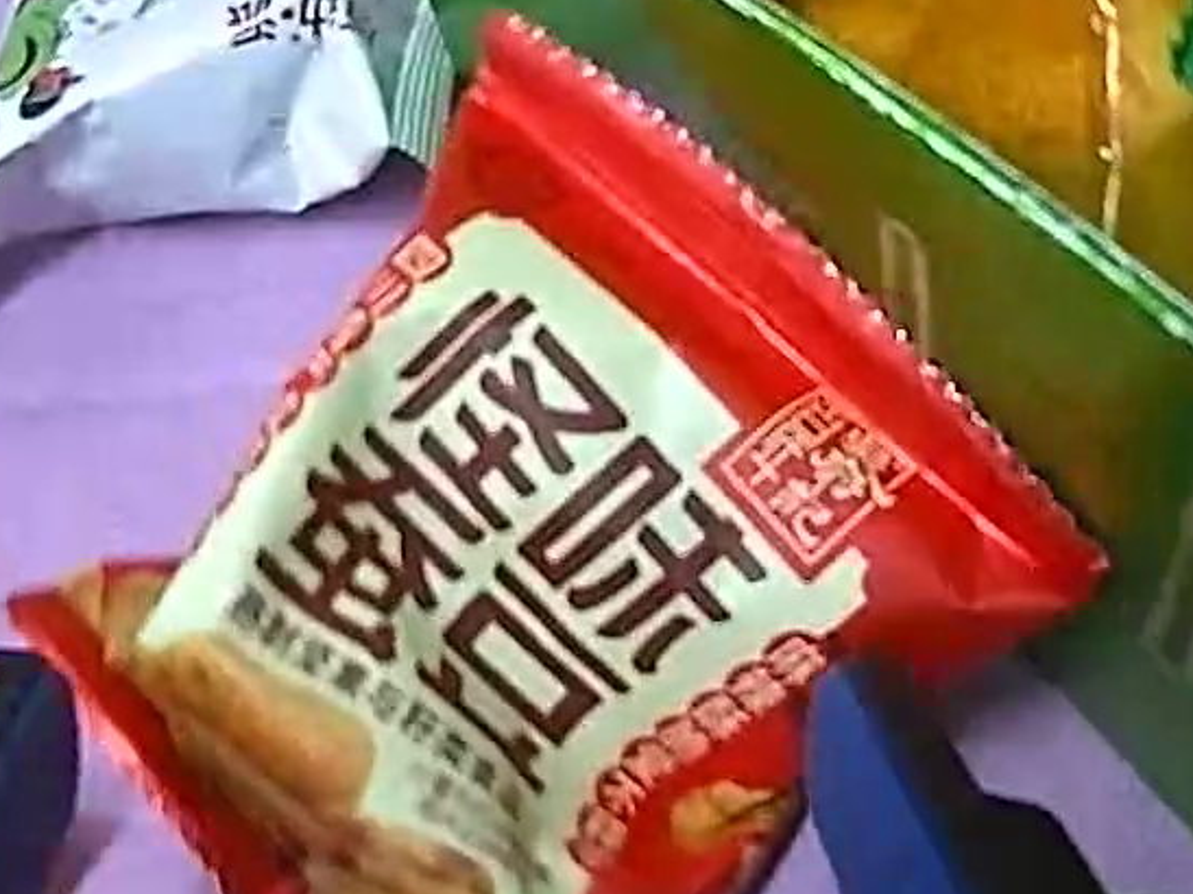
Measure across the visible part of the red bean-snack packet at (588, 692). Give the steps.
Real span ≈ 6.7 cm
Edge pixels: (277, 405), (775, 864)
Span in pixels = √((775 − 277)² + (864 − 405)²) = 677 px
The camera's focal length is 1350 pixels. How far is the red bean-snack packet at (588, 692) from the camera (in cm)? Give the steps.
Distance = focal length × real span / span in pixels = 1350 × 6.7 / 677 = 13.4 cm
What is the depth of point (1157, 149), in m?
0.101
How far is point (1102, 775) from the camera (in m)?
0.126
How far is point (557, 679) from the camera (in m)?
0.122
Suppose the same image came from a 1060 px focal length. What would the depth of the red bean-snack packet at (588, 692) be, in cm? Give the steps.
Distance = focal length × real span / span in pixels = 1060 × 6.7 / 677 = 10.5 cm
